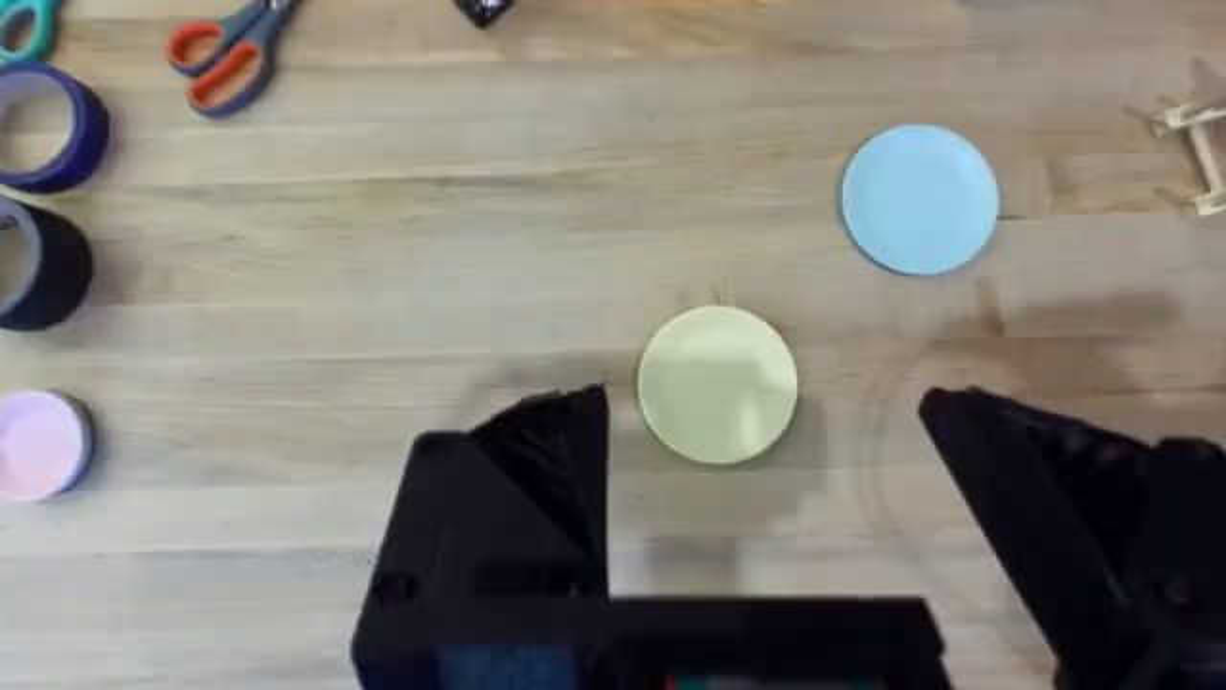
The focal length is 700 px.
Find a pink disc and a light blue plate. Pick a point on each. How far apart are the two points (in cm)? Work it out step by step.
Pink disc: at (39, 445), depth ≈ 50.6 cm
Light blue plate: at (920, 198), depth ≈ 52.1 cm
Offset in the image plane ≈ 67.2 cm
Depth offset = 52.1 − 50.6 = 1.5 cm
Total distance = √(offset in the image plane² + depth offset²) = √(67.2² + 1.5²) = 67.2 cm
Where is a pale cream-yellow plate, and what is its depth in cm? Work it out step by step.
Position in the image: (719, 386)
Opposite edges: (636, 385), (797, 385)
Apparent size = 797 − 636 = 161 px
Physical size ≈ 11.8 cm
Distance from the camera = focal length × physical size / apparent size = 700 × 11.8 / 161 = 51.3 cm
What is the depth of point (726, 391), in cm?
51.3
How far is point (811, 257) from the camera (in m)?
0.52
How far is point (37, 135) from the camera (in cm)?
53.8
